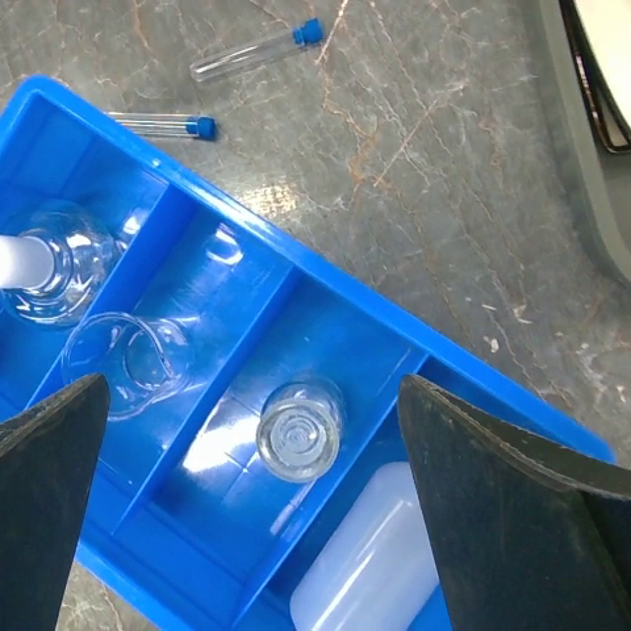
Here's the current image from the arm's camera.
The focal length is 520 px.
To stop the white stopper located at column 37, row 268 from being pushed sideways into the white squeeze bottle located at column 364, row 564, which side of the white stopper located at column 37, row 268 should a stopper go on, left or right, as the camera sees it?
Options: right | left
right
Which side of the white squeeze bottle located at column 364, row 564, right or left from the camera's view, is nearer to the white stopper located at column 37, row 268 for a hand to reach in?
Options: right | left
left
